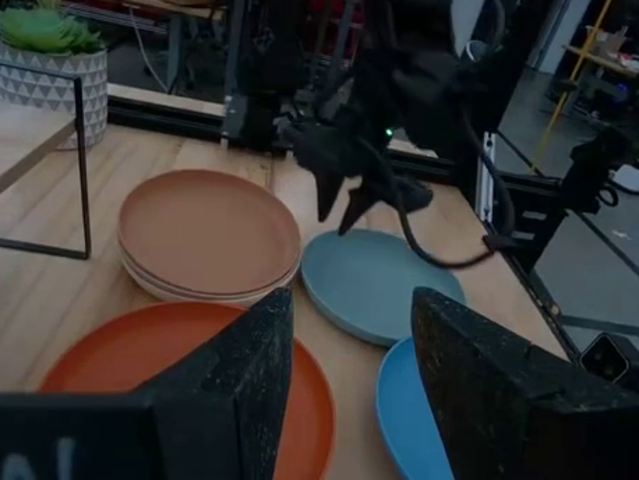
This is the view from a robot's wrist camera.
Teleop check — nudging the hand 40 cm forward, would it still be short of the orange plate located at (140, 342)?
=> no
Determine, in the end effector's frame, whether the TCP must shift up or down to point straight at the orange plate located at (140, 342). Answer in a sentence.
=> To aim directly at the orange plate located at (140, 342), the end effector must shift, in its own frame, down.
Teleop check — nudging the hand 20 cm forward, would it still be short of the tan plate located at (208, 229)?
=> yes
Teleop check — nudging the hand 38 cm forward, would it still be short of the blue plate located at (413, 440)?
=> no
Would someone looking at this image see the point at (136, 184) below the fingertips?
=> No.
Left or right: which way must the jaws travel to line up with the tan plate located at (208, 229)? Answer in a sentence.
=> To line up with the tan plate located at (208, 229), the gripper must shift left.
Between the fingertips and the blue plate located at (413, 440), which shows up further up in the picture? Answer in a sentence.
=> The fingertips are further up in the picture.
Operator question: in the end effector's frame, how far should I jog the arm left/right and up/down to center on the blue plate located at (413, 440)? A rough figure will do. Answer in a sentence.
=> In the tool frame, pointing the fingers straight at the blue plate located at (413, 440) calls for a shift of 6 cm to the right and 21 cm down.
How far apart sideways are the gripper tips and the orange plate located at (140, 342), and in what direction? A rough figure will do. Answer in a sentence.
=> The side offset from the fingertips to the orange plate located at (140, 342) works out to 15 cm to the left.
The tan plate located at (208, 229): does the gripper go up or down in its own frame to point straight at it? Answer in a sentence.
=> In the gripper frame, pointing straight at the tan plate located at (208, 229) requires the gripper to move down.
